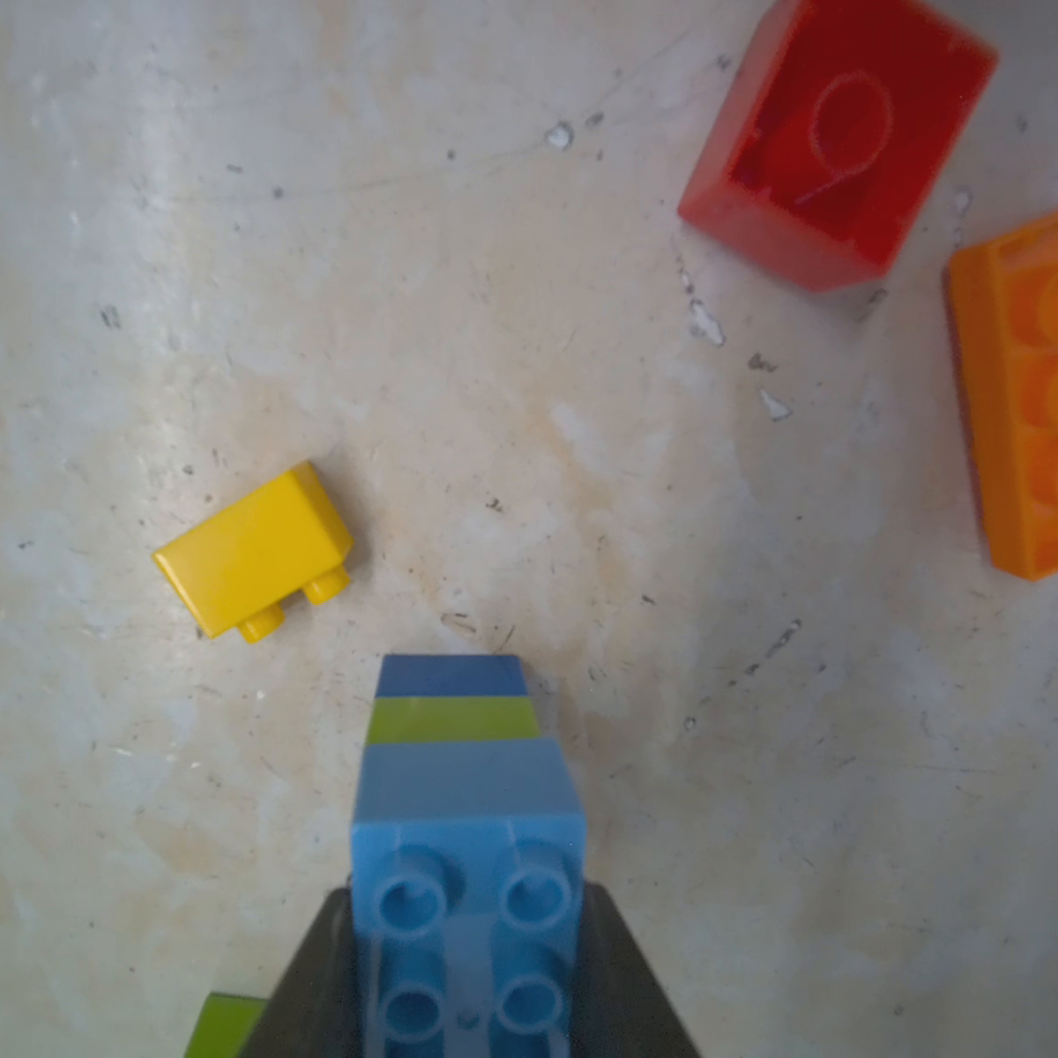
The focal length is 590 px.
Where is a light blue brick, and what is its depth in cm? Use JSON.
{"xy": [468, 813], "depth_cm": 8.0}
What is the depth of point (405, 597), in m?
0.13
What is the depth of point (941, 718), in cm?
14.5
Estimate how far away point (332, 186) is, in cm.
11.0
